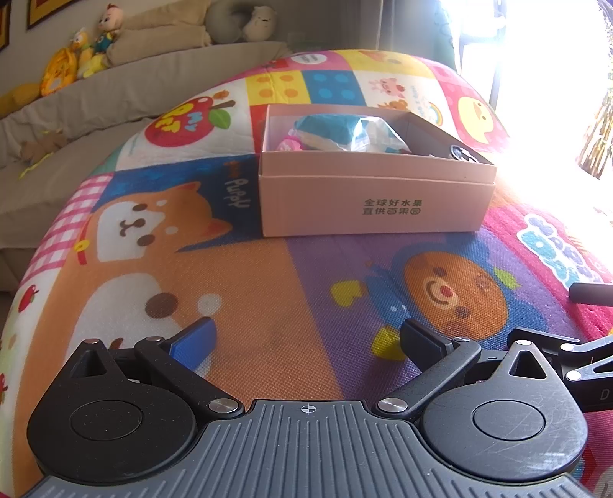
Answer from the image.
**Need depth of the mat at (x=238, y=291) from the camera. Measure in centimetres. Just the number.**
17.8

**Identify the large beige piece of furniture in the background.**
It is a sofa.

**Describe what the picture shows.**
A black and grey gripper is in front of a colorful cartoon-patterned mat with an open pink cardboard box on it, and a beige sofa with stuffed toys is in the background.

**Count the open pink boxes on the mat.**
Just one.

